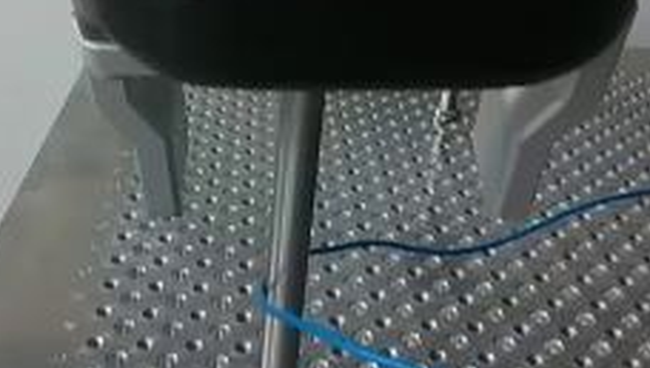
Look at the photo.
### Point (306, 221) or point (61, 12), farther from camera? Return JSON.
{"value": "point (61, 12)"}

### the depth at the upright post at (286, 266)? Report lengths in meters. Return JSON.
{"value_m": 0.247}

### what is distance of point (354, 223) to the camera
Report lengths in meters. Return JSON.
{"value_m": 0.450}

